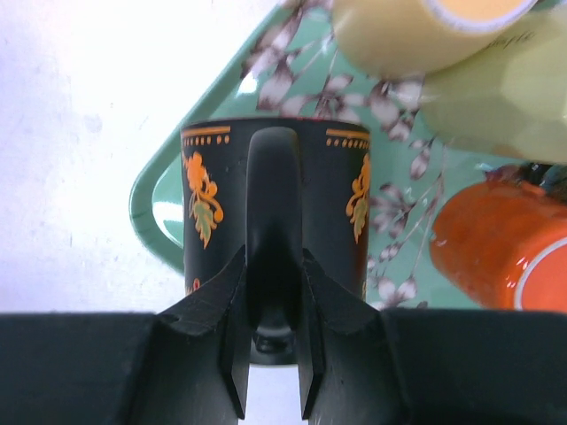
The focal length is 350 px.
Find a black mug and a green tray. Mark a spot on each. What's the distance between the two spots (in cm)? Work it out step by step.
Black mug: pixel (208, 199), depth: about 15.7 cm
Green tray: pixel (158, 208), depth: about 25.8 cm
Offset across the image: about 5.9 cm
Depth offset = 25.8 - 15.7 = 10.1 cm
Total distance = sqrt(offset across the image^2 + depth offset^2) = sqrt(5.9^2 + 10.1^2) = 11.7 cm
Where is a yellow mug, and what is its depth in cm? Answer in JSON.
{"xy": [399, 30], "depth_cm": 15.9}
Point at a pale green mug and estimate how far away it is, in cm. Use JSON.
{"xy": [505, 98], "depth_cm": 16.8}
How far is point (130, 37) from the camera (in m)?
0.226
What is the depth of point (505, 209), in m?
0.224
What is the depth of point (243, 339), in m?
0.105
